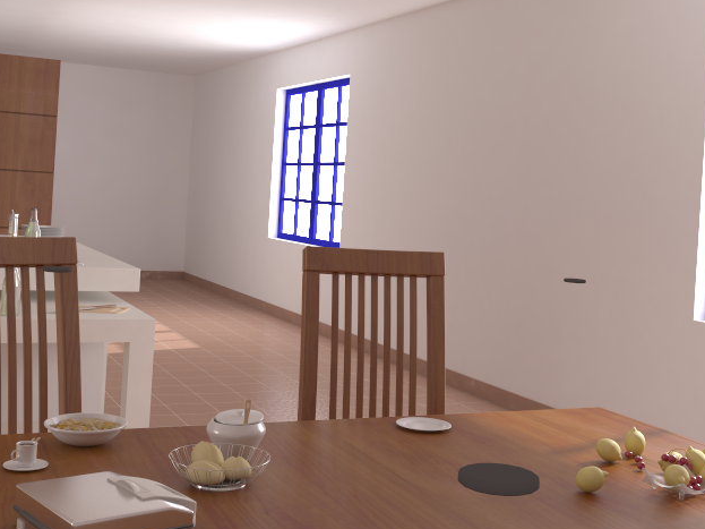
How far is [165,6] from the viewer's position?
7451mm

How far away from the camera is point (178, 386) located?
233 inches

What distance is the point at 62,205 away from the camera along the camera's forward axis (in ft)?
38.6

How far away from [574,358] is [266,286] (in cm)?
482

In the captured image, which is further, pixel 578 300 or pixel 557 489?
pixel 578 300

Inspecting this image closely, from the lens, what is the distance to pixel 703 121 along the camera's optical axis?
445 centimetres

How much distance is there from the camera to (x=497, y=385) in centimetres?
596

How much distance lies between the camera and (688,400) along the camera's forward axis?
4524 millimetres

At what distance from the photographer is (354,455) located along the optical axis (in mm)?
1738

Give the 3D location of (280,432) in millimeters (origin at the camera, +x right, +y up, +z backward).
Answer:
(-133, -307, -1874)

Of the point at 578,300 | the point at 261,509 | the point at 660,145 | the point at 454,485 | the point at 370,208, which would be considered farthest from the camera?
the point at 370,208

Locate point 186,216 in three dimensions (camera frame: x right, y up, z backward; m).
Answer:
(-2.04, 0.59, -12.38)

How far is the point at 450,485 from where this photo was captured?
1594mm

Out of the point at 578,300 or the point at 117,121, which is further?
the point at 117,121

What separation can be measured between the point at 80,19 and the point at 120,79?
3.57 metres

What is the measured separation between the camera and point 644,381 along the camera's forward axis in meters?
4.79

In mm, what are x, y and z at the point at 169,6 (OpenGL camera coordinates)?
(-1373, 1931, -7441)

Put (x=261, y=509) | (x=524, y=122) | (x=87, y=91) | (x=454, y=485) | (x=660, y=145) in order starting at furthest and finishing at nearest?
(x=87, y=91), (x=524, y=122), (x=660, y=145), (x=454, y=485), (x=261, y=509)

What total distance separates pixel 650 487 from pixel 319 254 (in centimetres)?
92

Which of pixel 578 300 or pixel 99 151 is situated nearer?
pixel 578 300

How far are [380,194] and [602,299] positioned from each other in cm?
268

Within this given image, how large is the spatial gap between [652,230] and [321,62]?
14.6 feet

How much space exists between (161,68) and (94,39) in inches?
84.8
